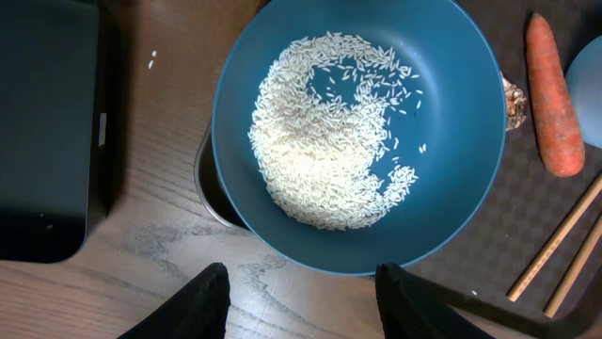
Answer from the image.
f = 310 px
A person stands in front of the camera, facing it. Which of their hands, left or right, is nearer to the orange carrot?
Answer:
left
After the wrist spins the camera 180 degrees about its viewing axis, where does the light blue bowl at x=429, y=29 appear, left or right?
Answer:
left
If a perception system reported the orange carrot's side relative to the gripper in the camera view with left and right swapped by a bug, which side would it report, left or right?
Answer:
left
